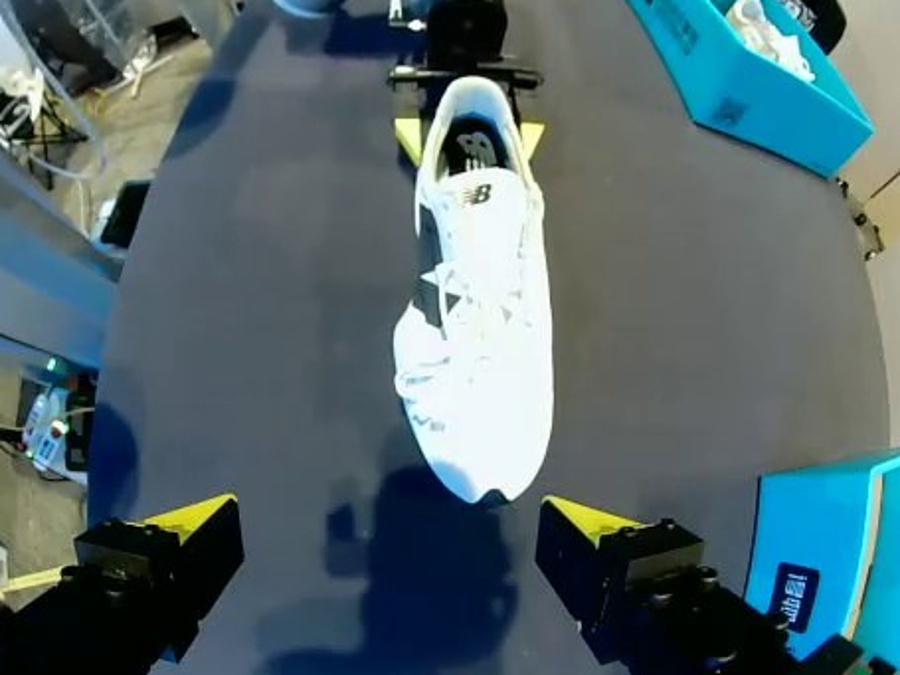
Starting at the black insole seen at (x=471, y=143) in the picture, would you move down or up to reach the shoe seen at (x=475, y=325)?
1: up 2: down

2

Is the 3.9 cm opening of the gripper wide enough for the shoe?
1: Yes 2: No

2

